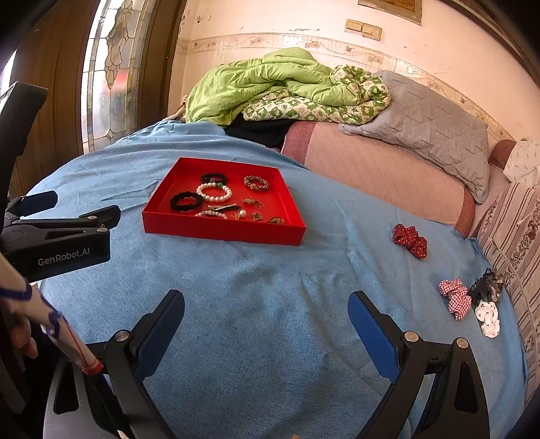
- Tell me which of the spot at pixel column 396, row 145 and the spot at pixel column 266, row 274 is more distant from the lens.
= spot at pixel column 396, row 145
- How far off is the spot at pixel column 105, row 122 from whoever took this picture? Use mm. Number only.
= 715
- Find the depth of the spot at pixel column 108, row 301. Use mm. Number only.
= 167
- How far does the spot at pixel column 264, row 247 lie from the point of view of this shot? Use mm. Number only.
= 298
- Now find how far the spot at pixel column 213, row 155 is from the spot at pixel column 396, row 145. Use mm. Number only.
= 611
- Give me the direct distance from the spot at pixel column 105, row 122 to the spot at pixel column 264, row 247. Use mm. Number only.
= 1109
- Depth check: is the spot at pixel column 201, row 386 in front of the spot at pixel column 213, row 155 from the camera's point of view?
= yep
